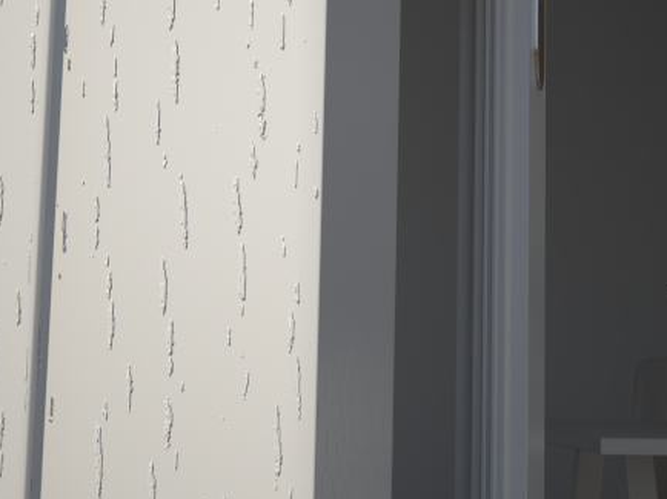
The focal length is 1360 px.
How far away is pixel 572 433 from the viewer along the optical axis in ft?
7.27

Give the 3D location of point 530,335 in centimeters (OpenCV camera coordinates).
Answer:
(11, 5, 73)

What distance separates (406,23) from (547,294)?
1.25 m

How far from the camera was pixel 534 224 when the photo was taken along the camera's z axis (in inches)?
29.3

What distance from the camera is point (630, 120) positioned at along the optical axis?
5636 mm

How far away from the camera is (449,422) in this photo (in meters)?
5.45

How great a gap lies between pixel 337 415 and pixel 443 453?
521cm

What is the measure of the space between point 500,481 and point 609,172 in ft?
16.5

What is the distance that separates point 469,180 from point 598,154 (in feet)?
16.4

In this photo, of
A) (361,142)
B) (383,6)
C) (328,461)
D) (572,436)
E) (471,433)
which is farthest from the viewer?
(572,436)

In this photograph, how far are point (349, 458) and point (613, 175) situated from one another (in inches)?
214

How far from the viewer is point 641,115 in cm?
564

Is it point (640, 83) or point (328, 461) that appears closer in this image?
point (328, 461)

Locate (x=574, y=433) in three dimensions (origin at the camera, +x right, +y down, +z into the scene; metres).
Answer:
(0.39, 0.30, 2.21)

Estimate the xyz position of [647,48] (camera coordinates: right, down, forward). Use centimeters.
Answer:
(133, -85, 567)

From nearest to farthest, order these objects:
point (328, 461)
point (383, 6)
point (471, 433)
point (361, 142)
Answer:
point (328, 461), point (361, 142), point (383, 6), point (471, 433)

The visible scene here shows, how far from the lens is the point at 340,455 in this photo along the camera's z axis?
31 cm

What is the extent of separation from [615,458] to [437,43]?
1838mm

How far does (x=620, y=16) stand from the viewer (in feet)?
18.6

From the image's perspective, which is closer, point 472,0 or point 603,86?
point 472,0

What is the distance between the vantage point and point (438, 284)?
216 inches

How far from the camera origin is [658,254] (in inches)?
220

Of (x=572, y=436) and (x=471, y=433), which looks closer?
(x=471, y=433)
